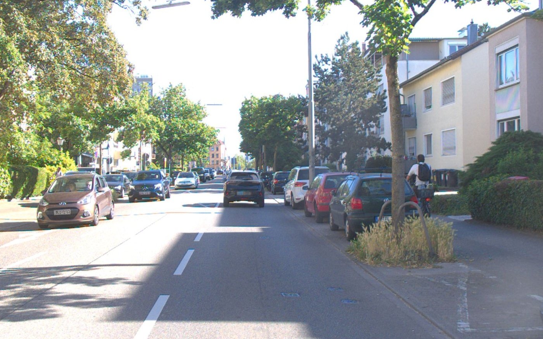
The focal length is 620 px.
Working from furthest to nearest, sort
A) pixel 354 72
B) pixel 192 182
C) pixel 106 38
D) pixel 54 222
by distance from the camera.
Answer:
pixel 192 182, pixel 354 72, pixel 106 38, pixel 54 222

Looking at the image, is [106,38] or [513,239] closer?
[513,239]

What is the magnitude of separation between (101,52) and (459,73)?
22.8 m

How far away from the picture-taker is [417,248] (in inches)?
420

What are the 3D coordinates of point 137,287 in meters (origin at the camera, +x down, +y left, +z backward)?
(1.51, 1.79, -8.30)

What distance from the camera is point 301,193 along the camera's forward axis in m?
24.5

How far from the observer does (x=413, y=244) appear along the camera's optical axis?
10.8 m

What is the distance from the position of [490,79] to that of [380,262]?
2374cm

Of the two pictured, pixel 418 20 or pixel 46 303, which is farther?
pixel 418 20

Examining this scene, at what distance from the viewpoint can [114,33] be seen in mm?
27555

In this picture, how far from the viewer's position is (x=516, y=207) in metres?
14.6

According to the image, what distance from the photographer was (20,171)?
1288 inches

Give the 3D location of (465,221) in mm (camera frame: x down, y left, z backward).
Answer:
(1364, -5382, -17442)

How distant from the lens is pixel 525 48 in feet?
91.2

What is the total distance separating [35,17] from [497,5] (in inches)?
726

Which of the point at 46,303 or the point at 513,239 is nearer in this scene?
the point at 46,303

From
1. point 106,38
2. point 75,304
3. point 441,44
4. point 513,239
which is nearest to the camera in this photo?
point 75,304

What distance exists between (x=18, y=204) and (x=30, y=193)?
14.3ft

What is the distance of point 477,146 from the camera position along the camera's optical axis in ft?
126

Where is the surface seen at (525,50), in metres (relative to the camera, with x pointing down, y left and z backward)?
(-5.02, -11.18, -27.76)

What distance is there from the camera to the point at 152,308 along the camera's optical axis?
7.10 metres

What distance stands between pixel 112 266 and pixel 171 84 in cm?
6483

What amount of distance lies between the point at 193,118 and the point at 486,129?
43723 millimetres
